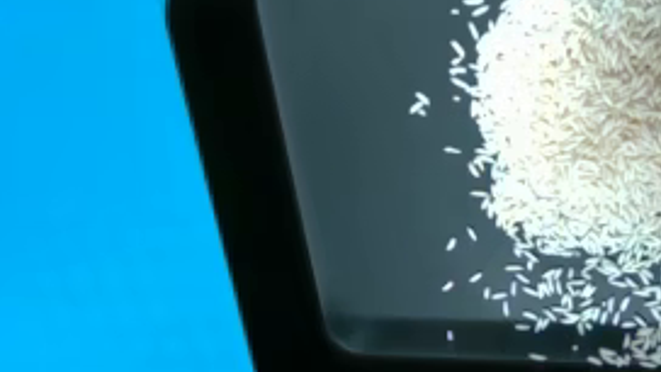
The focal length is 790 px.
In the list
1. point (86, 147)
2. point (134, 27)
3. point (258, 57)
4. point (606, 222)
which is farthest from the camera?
point (86, 147)

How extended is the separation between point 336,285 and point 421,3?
4.86 inches

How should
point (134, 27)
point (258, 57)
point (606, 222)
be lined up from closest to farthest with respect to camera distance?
point (606, 222)
point (258, 57)
point (134, 27)

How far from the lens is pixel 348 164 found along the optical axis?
30.4cm

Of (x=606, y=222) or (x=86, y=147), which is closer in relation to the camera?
(x=606, y=222)

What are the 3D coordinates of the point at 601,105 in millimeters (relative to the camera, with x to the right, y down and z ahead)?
(91, -27, 254)

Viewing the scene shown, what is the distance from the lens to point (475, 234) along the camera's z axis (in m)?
0.295

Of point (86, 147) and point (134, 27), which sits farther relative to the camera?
point (86, 147)

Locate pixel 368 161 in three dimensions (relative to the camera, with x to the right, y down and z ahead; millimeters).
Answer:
(15, -9, 300)

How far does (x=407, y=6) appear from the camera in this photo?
10.60 inches

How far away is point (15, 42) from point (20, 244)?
0.315 feet

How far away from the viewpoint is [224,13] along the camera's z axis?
0.280 m

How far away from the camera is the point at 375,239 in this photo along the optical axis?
1.028ft

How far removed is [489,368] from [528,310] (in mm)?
33

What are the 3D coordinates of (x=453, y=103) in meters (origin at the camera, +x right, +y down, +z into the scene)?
(0.044, -0.029, 0.277)

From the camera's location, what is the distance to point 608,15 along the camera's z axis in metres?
0.242

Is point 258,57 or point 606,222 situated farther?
point 258,57

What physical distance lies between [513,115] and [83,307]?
22.5cm

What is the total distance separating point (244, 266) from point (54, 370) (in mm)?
160

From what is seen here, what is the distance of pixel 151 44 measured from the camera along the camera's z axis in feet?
1.040

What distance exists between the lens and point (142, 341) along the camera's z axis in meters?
0.383

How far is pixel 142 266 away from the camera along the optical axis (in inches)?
14.37
